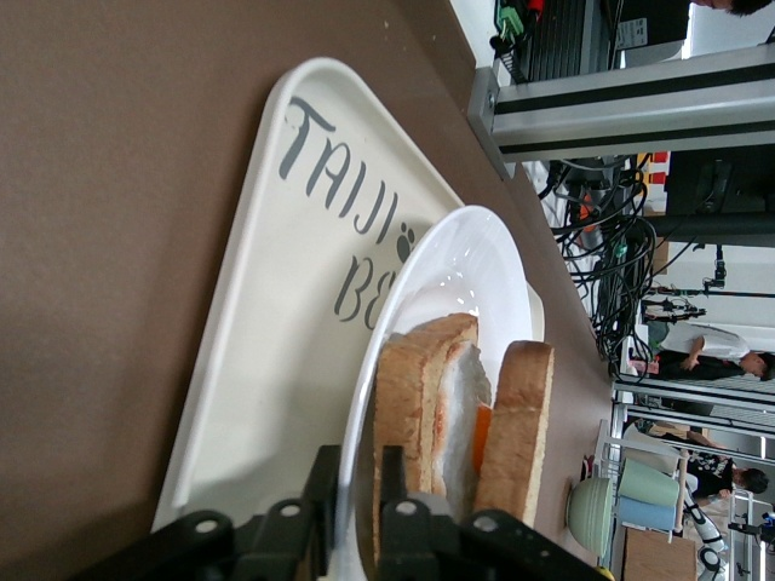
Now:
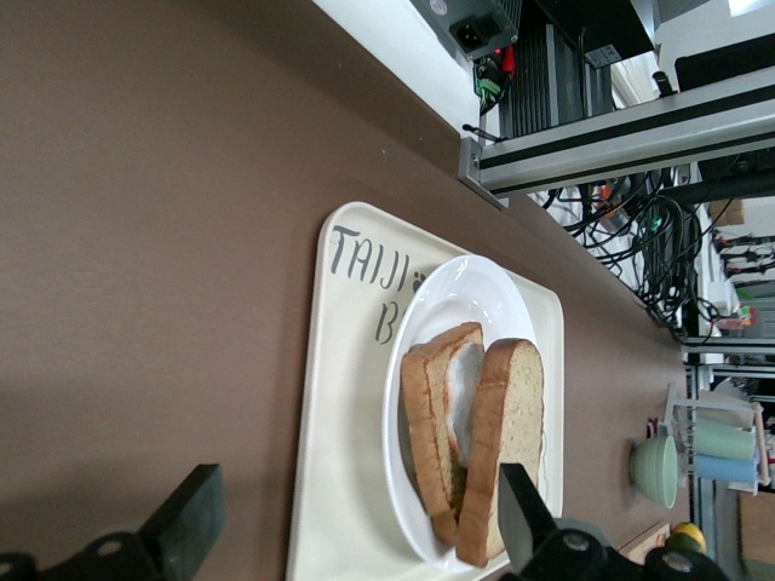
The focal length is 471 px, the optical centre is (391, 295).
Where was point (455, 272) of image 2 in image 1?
[465, 231]
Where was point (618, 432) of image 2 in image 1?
[562, 469]
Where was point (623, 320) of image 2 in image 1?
[580, 347]
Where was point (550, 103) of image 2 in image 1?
[581, 60]
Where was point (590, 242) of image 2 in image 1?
[566, 254]
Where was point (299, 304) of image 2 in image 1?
[208, 213]
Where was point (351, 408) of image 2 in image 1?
[279, 427]
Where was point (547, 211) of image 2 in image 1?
[541, 202]
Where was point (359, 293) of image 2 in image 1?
[320, 227]
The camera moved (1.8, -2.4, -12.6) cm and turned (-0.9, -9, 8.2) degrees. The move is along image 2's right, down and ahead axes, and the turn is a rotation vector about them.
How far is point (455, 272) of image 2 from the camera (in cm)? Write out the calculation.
In image 1: (465, 231)
Lens distortion: small
With the camera's turn undone = (465, 231) rotated by (0.9, 9, -8.2) degrees = (532, 205)
Parallax in x = 532 - 455 = 77 px
Pixels from centre = 532 - 391 = 141 px
Depth = (focal length * move right - pixels from centre * move ahead) / parallax = (471 * 1.8 - 141 * (-12.6)) / 77 = (847.8 - (-1776.6)) / 77 = 2624.4 / 77 = 34.1 cm
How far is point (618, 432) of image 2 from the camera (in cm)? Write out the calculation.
In image 1: (562, 469)
Lens distortion: small
With the camera's turn undone = (562, 469) rotated by (0.9, 9, -8.2) degrees = (675, 440)
Parallax in x = 675 - 618 = 57 px
Pixels from centre = 675 - 391 = 284 px
Depth = (focal length * move right - pixels from centre * move ahead) / parallax = (471 * 1.8 - 284 * (-12.6)) / 57 = (847.8 - (-3578.4)) / 57 = 4426.2 / 57 = 77.7 cm
